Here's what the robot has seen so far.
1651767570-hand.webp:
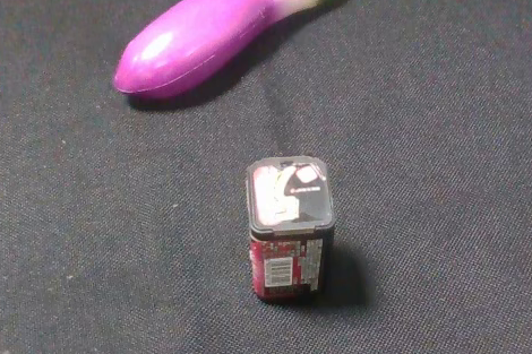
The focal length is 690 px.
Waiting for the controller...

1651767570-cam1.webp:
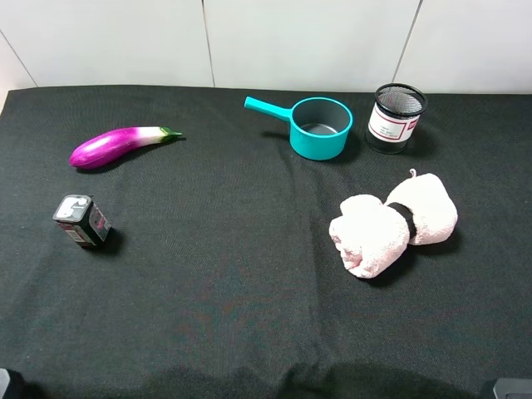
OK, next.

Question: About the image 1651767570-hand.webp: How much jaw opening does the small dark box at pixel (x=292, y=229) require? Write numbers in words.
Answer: four centimetres

